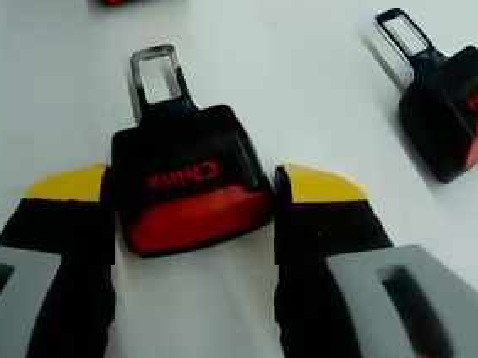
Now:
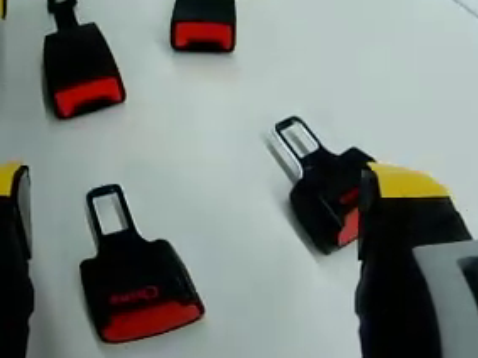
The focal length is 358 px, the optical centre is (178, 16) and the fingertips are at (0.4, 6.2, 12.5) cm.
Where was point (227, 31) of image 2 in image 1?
out of view
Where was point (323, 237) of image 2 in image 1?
[443, 158]
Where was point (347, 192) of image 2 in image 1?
[472, 95]
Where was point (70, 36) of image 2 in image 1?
out of view
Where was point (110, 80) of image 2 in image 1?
out of view
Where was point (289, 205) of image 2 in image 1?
[397, 116]
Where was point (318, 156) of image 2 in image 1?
[429, 55]
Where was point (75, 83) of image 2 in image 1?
out of view
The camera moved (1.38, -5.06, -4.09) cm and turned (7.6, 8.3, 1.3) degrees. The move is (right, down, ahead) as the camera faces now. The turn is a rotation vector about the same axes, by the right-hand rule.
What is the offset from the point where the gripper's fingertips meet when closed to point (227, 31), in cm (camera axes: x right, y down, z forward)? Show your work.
In image 1: out of view, so can't triangulate
Depth ≈ 27.3 cm
Right of the camera = (x - centre x) × depth / focal length = (227 - 178) × 27.3 / 358 = 3.7 cm
Down from the camera = (y - centre y) × depth / focal length = (31 - 16) × 27.3 / 358 = 1.1 cm
Offset = (right, down, depth) - fingertips = (3.7, 1.1, 27.3) - (0.4, 6.2, 12.5) = (3.3, -5.1, 14.8) cm
Is that point where the fingertips would close? no
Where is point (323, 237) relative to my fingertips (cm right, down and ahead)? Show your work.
In image 1: (443, 158)
Lens distortion: too large to triangulate
Depth ≈ 15.3 cm
Right of the camera ≈ 7.7 cm
Down from the camera ≈ 11.8 cm
Offset = (right, down, depth) - fingertips = (7.7, 11.8, 15.3) - (0.4, 6.2, 12.5) = (7.3, 5.6, 2.8) cm
Is that point where the fingertips would close? no
